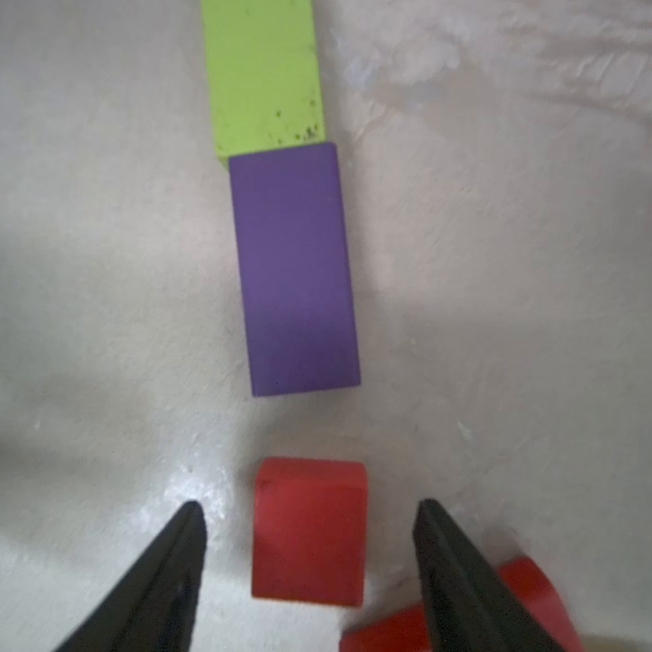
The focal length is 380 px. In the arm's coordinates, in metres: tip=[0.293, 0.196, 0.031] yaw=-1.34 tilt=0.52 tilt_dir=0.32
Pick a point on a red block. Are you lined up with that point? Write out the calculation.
Red block: pixel (309, 533)
Spot straight below the gripper: (313, 522)
Gap right in the image: about -0.002 m
Gap up in the image: about -0.003 m
Image right, in the arm's axes = (cos(yaw), sin(yaw)) = (cos(-1.34), sin(-1.34)) = (0.229, -0.973)
Image up, in the arm's axes = (-sin(yaw), cos(yaw)) = (0.973, 0.229)
Move = gap right * image right + gap up * image up = -0.002 * (0.229, -0.973) + (-0.003) * (0.973, 0.229) = (-0.003, 0.001) m
Target = tip + move = (0.293, 0.196) + (-0.003, 0.001) = (0.290, 0.197) m
Distance to move = sqrt((-0.003)^2 + 0.001^2) = 0.003 m
Lined up (within 0.02 m)? 0.003 < 0.02, so yes
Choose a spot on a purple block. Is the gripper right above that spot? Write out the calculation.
Purple block: pixel (293, 267)
Spot straight below the gripper: (313, 522)
Gap right in the image: about -0.006 m
Gap up in the image: about 0.062 m
Image right, in the arm's axes = (cos(yaw), sin(yaw)) = (cos(-1.34), sin(-1.34)) = (0.229, -0.973)
Image up, in the arm's axes = (-sin(yaw), cos(yaw)) = (0.973, 0.229)
Move = gap right * image right + gap up * image up = -0.006 * (0.229, -0.973) + 0.062 * (0.973, 0.229) = (0.059, 0.020) m
Target = tip + move = (0.293, 0.196) + (0.059, 0.020) = (0.352, 0.216) m
Distance to move = sqrt(0.059^2 + 0.020^2) = 0.062 m
Lined up (within 0.02 m)? 0.062 >= 0.02, so no
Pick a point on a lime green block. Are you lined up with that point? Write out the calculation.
Lime green block: pixel (261, 68)
Spot straight below the gripper: (313, 522)
Gap right in the image: about -0.014 m
Gap up in the image: about 0.111 m
Image right, in the arm's axes = (cos(yaw), sin(yaw)) = (cos(-1.34), sin(-1.34)) = (0.229, -0.973)
Image up, in the arm's axes = (-sin(yaw), cos(yaw)) = (0.973, 0.229)
Move = gap right * image right + gap up * image up = -0.014 * (0.229, -0.973) + 0.111 * (0.973, 0.229) = (0.105, 0.039) m
Target = tip + move = (0.293, 0.196) + (0.105, 0.039) = (0.398, 0.235) m
Distance to move = sqrt(0.105^2 + 0.039^2) = 0.112 m
Lined up (within 0.02 m)? 0.112 >= 0.02, so no
